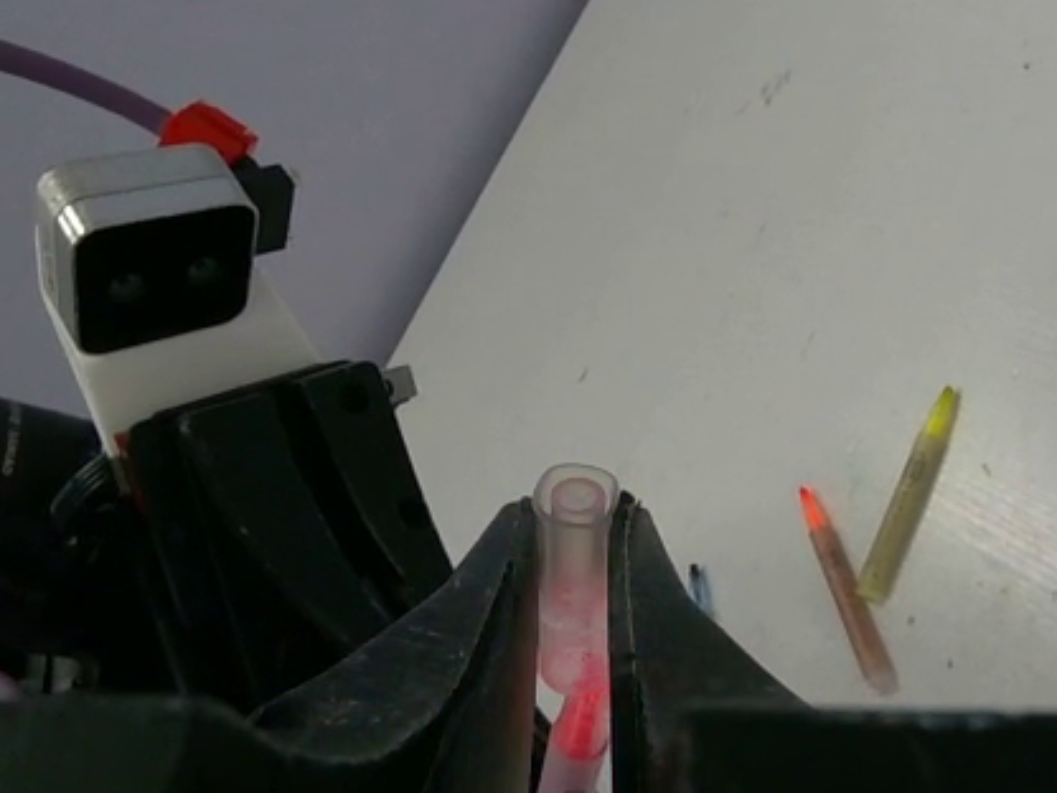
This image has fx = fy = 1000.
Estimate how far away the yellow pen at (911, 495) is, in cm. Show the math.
Physical size: about 10.7 cm
Endpoints: (868, 601), (955, 389)
Size in the image = sqrt((955 - 868)^2 + (601 - 389)^2) = 229 px
Distance = focal length * physical size / size in the image = 1000 * 10.7 / 229 = 46.7 cm
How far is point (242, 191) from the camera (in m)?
0.232
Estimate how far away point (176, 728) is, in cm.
3.6
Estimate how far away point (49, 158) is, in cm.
64.8
